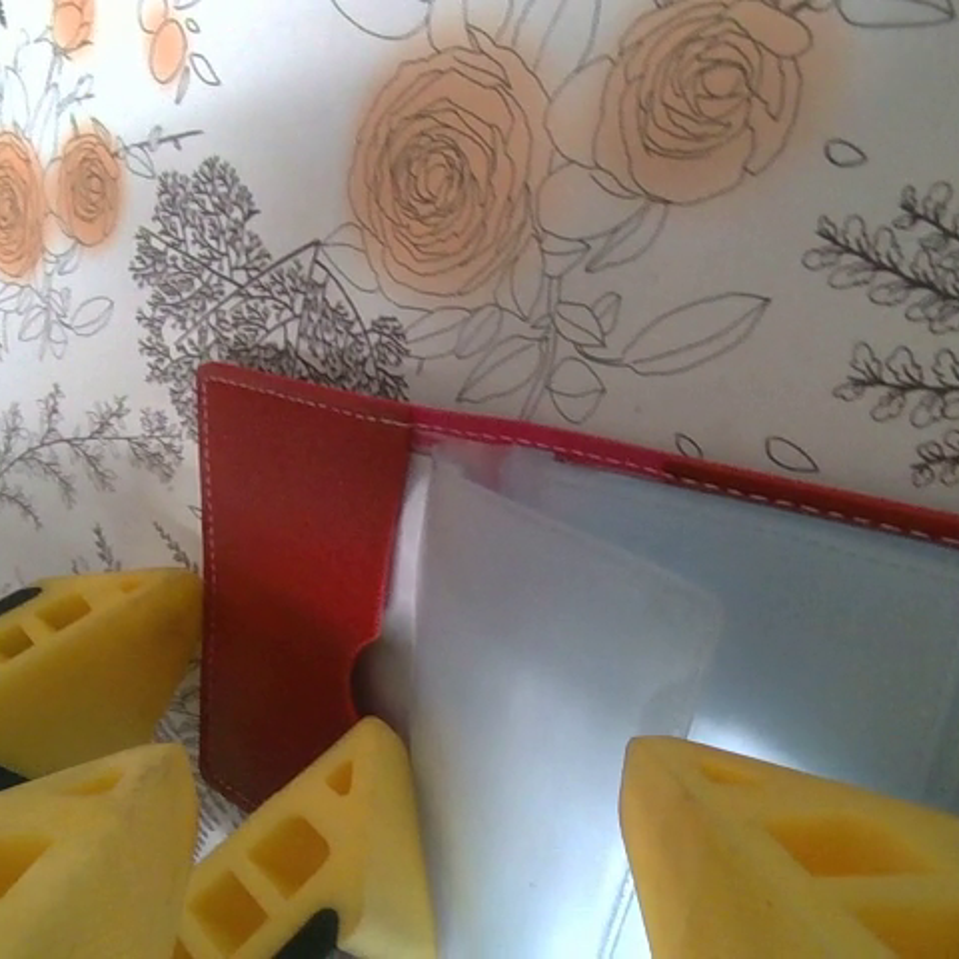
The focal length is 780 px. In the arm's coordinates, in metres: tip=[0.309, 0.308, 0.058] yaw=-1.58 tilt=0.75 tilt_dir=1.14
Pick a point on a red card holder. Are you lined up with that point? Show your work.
Red card holder: at (306, 460)
Where the gripper would land if lowered vertically: (572, 669)
Offset right in the image ≈ -0.055 m
Offset up in the image ≈ 0.029 m
Image right, in the arm's axes = (cos(yaw), sin(yaw)) = (cos(-1.58), sin(-1.58)) = (-0.009, -1.000)
Image up, in the arm's axes = (-sin(yaw), cos(yaw)) = (1.000, -0.009)
Move = offset right * image right + offset up * image up = -0.055 * (-0.009, -1.000) + 0.029 * (1.000, -0.009) = (0.029, 0.055) m
New position = tip + move = (0.309, 0.308) + (0.029, 0.055) = (0.338, 0.363) m
Length of the move = sqrt(0.029^2 + 0.055^2) = 0.062 m
Lined up (within 0.02 m)? 0.062 >= 0.02, so no
